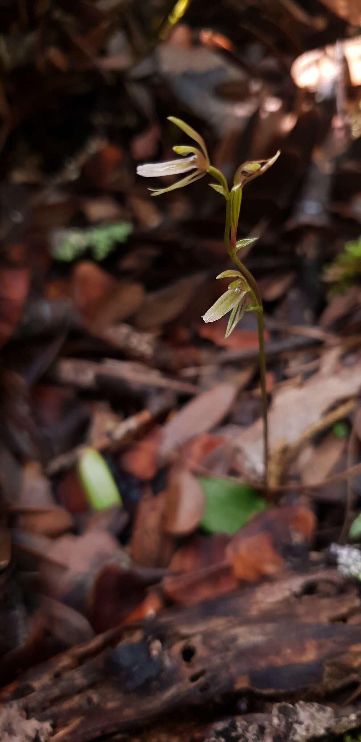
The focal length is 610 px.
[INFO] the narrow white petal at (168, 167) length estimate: 1.3 cm
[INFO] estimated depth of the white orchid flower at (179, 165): 13.2 cm
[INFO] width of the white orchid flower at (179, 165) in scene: 1.5 cm
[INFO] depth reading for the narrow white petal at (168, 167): 13.2 cm
